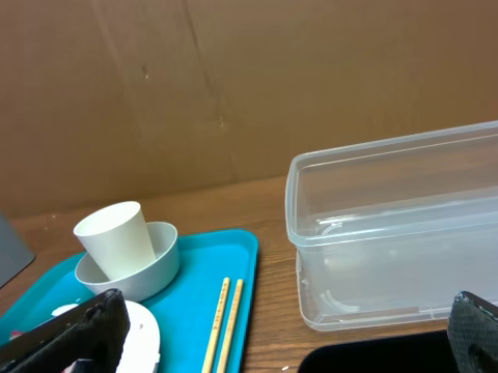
**What's the approach-axis offset to the small white cup at (110,232) from the fingertips, in centimeters? Tell me briefly.**
That'd be 24.0 cm.

**Left or right of the gripper: the small white cup at (110,232)? Tell me briefly.**
Confirmed: left.

